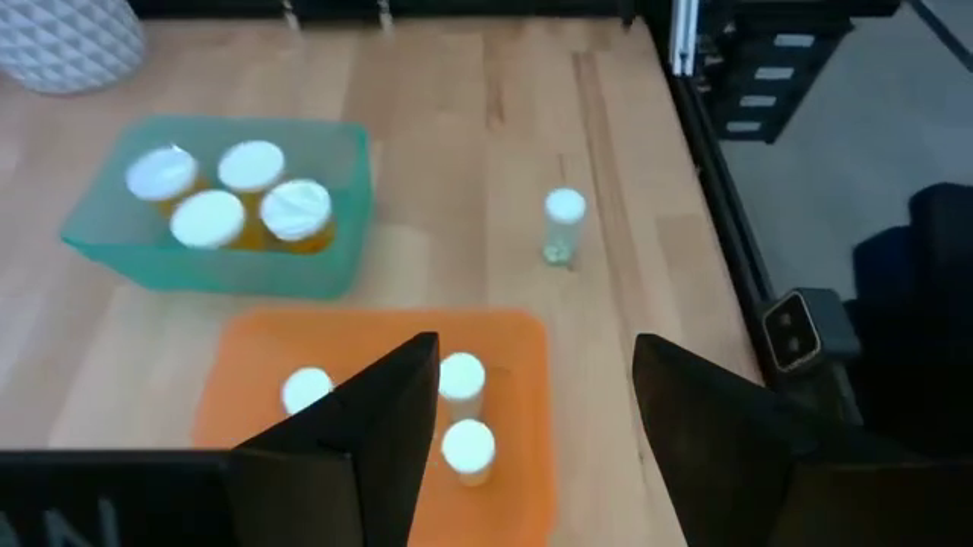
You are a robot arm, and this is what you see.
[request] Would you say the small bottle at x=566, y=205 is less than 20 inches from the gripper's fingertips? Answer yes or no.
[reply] Yes.
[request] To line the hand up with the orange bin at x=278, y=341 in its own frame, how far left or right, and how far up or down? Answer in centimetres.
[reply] The gripper should go 14.6 centimetres to the left and 8.9 centimetres down.
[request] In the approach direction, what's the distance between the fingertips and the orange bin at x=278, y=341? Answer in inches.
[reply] About 7.2 inches, forward only.
